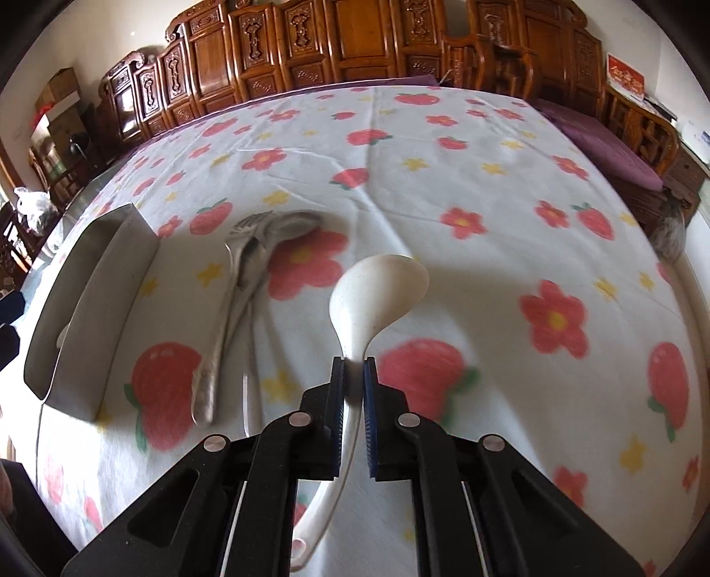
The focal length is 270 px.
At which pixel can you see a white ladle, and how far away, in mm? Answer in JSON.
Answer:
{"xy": [376, 288], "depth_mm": 123}

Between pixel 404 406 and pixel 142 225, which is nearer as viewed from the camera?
pixel 404 406

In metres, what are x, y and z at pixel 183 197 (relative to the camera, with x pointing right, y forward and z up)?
(-0.210, 0.274, 0.127)

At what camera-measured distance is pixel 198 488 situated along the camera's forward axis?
0.143ft

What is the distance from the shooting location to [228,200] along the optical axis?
0.807ft

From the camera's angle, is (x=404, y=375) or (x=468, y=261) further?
(x=468, y=261)

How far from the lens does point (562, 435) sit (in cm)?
10.2

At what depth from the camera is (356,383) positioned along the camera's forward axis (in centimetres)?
11.4

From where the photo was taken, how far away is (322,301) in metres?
0.166

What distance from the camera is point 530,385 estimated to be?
12.1 cm

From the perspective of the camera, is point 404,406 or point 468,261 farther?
point 468,261

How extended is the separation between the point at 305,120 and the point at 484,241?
0.325 metres

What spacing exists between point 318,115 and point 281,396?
39.9 cm

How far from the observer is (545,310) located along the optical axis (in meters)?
0.143

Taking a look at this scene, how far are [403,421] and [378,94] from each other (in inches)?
20.30

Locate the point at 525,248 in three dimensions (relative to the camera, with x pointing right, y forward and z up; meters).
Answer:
(0.126, 0.170, 0.037)

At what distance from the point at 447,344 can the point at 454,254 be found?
6.6 cm

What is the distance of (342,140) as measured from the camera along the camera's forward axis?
28.4cm
